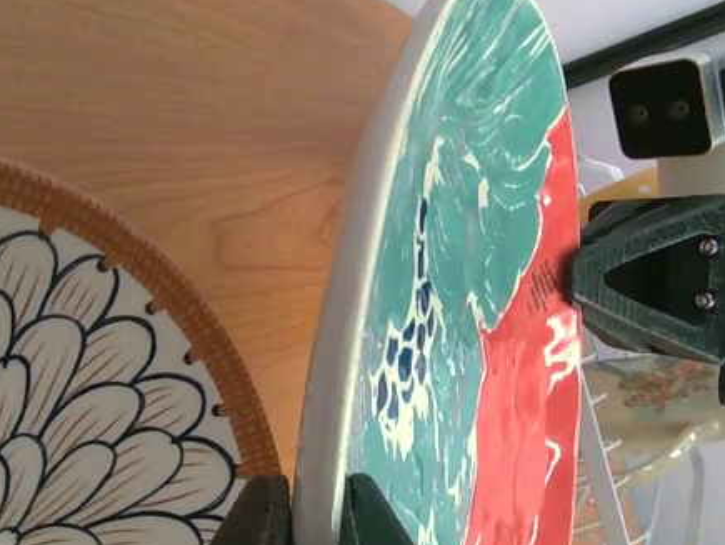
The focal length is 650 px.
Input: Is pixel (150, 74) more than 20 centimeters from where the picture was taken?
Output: Yep
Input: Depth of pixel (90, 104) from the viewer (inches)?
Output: 9.4 inches
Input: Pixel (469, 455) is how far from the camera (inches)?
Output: 7.8 inches
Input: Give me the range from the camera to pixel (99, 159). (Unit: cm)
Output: 23.5 centimeters
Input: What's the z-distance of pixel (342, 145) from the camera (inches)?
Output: 15.8 inches
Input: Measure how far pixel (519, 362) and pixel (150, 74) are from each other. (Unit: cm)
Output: 18.8 centimeters
